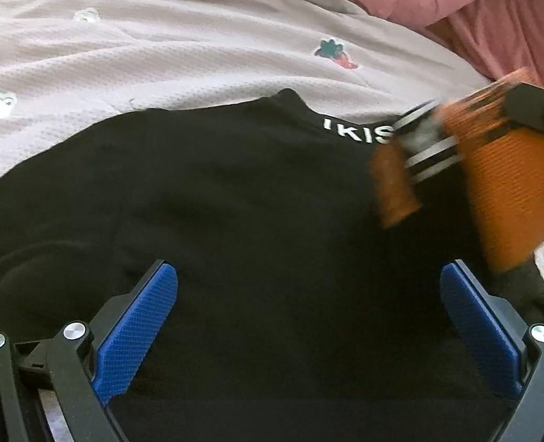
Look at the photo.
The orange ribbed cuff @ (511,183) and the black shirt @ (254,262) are 5.3 in apart.
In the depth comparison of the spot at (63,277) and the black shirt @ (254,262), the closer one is the spot at (63,277).
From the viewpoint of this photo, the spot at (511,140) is 4.1 in away.
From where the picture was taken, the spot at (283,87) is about 11.1 in away.
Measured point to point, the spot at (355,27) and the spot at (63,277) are 18.5 in apart.
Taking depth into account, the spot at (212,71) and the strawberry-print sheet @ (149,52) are 2.5 in apart.
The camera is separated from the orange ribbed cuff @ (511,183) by 4.2 in.
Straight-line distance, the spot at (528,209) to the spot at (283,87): 9.3 in.
